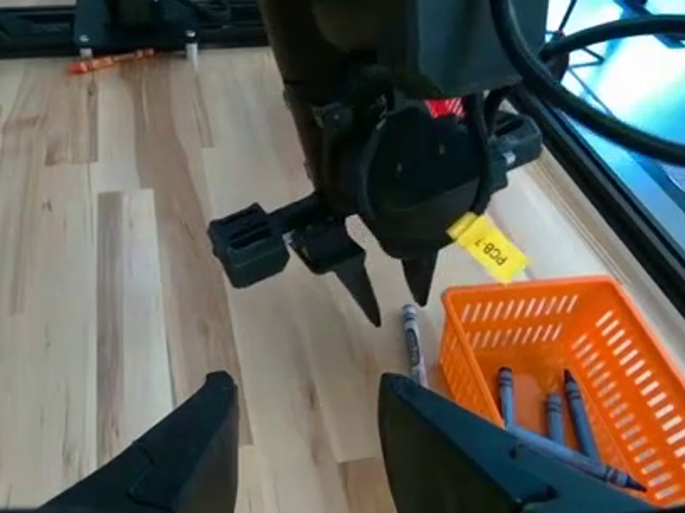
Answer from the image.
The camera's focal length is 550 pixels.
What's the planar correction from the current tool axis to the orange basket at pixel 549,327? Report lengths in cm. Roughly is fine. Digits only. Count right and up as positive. (17, -8)
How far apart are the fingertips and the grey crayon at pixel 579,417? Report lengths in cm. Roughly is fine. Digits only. 28
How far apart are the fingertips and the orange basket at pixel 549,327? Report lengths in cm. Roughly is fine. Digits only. 29
